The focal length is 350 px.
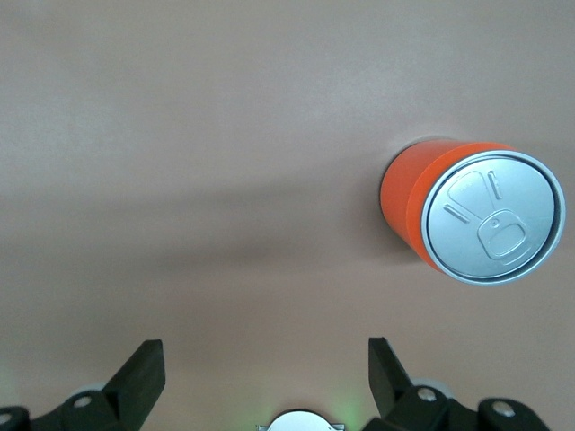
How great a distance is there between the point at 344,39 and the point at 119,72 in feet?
1.246

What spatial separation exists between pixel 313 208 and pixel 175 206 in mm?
251

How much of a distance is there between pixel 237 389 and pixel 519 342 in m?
0.565

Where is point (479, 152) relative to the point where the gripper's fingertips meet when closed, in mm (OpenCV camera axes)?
(227, -134, 230)

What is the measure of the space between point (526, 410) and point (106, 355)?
80.4cm

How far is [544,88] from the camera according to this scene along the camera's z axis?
0.554 meters

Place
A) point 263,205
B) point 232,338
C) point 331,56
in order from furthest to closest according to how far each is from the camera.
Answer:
point 232,338 → point 263,205 → point 331,56

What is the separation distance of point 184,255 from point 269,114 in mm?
304

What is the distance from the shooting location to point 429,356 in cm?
67.7

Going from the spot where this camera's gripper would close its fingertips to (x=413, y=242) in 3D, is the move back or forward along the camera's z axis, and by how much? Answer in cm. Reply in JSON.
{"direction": "forward", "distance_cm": 28.6}

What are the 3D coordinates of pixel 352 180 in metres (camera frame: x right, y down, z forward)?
(0.110, -0.063, 0.607)

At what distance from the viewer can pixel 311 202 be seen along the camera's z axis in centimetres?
62.0

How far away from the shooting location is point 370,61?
1.838 ft

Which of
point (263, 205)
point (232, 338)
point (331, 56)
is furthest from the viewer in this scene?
point (232, 338)

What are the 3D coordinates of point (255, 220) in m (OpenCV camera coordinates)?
(-0.062, 0.006, 0.634)

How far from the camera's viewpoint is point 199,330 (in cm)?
69.4

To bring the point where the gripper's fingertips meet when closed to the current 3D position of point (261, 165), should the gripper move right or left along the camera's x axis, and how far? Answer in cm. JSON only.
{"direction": "left", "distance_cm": 3.8}

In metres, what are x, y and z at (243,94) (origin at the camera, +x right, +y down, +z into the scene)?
(-0.077, -0.206, 0.583)

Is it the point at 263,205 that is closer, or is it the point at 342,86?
the point at 342,86

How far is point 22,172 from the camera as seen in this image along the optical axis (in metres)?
0.637

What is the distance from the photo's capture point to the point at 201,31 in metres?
0.564

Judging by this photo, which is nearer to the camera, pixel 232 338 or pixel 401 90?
pixel 401 90

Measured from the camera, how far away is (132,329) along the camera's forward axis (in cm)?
70.2

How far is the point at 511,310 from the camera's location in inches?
25.38

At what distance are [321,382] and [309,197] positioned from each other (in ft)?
1.264

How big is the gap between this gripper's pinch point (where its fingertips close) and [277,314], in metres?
0.528

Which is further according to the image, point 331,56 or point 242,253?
point 242,253
